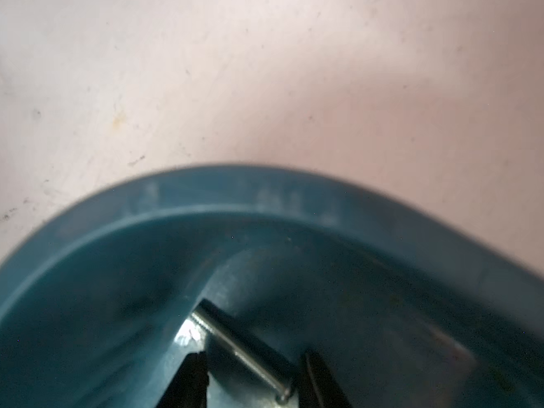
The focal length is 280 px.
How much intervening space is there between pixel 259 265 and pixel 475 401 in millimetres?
81

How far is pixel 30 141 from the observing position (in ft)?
0.36

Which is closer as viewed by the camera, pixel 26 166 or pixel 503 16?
pixel 503 16

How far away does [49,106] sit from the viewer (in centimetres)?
10.8

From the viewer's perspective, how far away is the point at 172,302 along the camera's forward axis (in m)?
0.10

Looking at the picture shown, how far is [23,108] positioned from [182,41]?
0.07m

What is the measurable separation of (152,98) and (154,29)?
0.93 inches

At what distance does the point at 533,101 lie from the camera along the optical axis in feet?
0.29

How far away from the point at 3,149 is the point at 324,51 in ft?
0.44

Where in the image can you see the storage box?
(260,198)

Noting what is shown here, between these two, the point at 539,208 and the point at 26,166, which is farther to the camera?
the point at 26,166

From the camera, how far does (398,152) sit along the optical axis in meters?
0.09

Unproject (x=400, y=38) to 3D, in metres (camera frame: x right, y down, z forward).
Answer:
(0.041, -0.050, 0.093)

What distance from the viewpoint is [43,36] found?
108 mm

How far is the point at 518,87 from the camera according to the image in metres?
0.09

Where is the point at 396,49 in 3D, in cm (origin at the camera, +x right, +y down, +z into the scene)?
(4.0, -4.7, 9.3)

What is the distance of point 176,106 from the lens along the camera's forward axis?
4.00 inches
